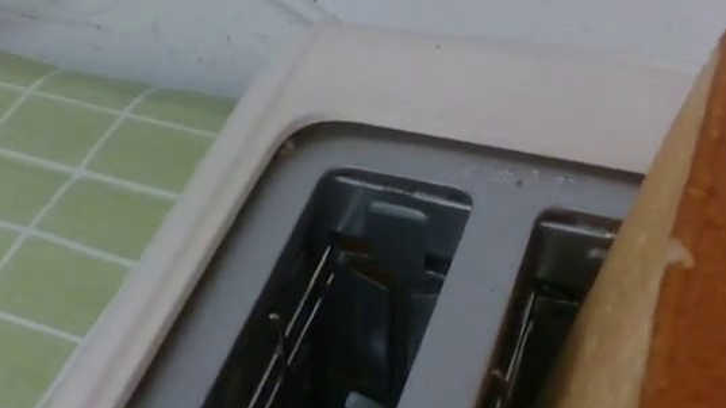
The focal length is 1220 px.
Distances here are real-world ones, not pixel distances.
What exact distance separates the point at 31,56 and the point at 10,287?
6.60 inches

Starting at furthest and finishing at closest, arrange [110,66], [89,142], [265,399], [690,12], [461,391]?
[110,66] → [89,142] → [690,12] → [265,399] → [461,391]

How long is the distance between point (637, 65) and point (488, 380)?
8.7 centimetres

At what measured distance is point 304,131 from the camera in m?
0.250

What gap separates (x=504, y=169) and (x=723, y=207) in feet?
0.258

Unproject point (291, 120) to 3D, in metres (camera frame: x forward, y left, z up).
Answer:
(0.250, 0.015, 0.017)

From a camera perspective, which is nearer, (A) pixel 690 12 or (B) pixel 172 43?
(A) pixel 690 12

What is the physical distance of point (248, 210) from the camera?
234 millimetres

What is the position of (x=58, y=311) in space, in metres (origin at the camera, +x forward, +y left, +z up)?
(0.436, 0.110, -0.039)

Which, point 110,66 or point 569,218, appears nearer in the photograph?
point 569,218

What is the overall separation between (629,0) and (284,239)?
26.3 cm

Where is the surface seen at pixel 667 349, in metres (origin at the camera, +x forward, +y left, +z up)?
(0.149, -0.035, -0.017)

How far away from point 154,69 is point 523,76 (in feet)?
1.071

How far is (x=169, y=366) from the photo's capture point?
0.672 feet

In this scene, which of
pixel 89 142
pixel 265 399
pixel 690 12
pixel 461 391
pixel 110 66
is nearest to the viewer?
pixel 461 391

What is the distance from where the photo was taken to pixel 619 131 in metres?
0.247

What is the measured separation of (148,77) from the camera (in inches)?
22.19

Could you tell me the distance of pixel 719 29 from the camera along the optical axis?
1.458ft

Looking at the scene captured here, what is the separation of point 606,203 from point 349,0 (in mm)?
277

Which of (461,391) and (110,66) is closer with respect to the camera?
(461,391)

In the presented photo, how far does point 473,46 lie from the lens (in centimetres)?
26.6

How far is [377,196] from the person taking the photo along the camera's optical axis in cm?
24.1

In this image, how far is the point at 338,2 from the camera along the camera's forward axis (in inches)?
19.71
